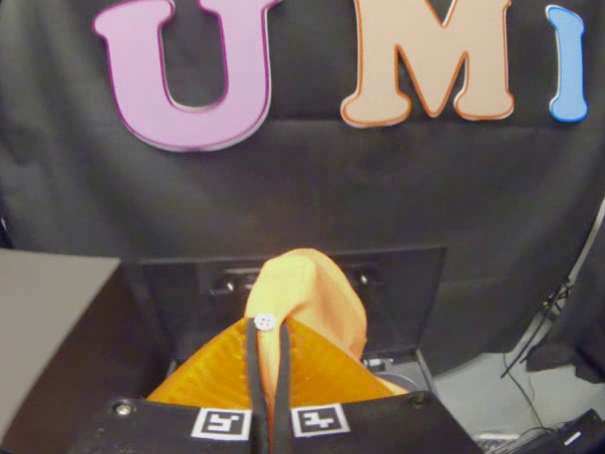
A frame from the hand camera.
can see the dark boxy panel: Yes
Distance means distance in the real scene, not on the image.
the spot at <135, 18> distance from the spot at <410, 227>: 62.9 cm
